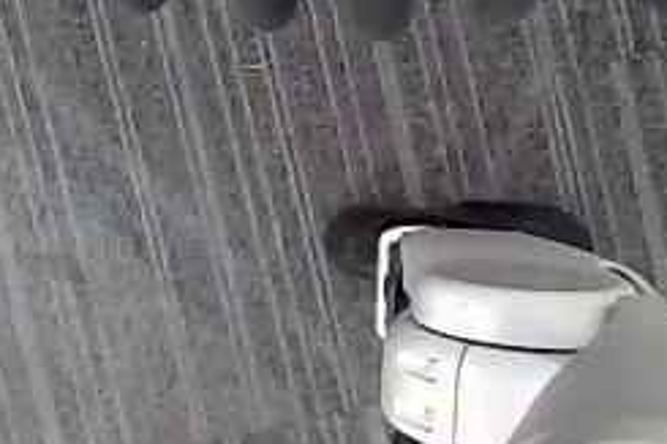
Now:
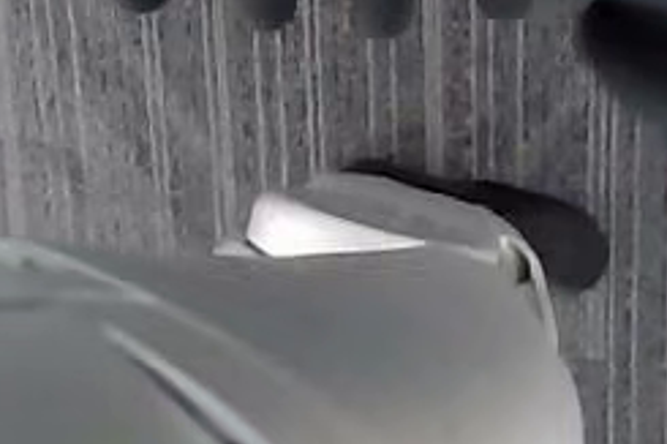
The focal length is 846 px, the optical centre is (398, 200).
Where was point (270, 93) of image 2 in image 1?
[250, 162]
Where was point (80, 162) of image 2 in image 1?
[79, 264]
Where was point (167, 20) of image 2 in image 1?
[141, 113]
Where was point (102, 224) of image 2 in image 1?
[111, 324]
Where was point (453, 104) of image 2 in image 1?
[421, 138]
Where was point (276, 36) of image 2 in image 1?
[246, 108]
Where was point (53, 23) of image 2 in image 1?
[32, 138]
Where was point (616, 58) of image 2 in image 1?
on the gripper
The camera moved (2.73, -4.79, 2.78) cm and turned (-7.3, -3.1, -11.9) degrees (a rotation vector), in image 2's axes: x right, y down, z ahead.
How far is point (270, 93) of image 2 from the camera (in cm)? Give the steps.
In image 1: (250, 162)
Lens distortion: small
With the camera's turn undone = (250, 162) rotated by (7.3, 3.1, 11.9) degrees = (317, 29)
Disparity in y = 29 − 93 = -64 px
Pixels from centre = 29 − 200 = -171 px
Depth = (focal length × move down − pixels from centre × move ahead) / disparity = (846 × (-4.79) − (-171) × 2.78) / (-64) = (-4052.34 − (-475.38)) / (-64) = -3576.96 / (-64) = 55.9 cm
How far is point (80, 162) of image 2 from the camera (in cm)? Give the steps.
In image 1: (79, 264)
Lens distortion: small
With the camera's turn undone = (79, 264) rotated by (7.3, 3.1, 11.9) degrees = (134, 95)
Disparity in y = 95 − 162 = -67 px
Pixels from centre = 95 − 200 = -105 px
Depth = (focal length × move down − pixels from centre × move ahead) / disparity = (846 × (-4.79) − (-105) × 2.78) / (-67) = (-4052.34 − (-291.9)) / (-67) = -3760.44 / (-67) = 56.1 cm
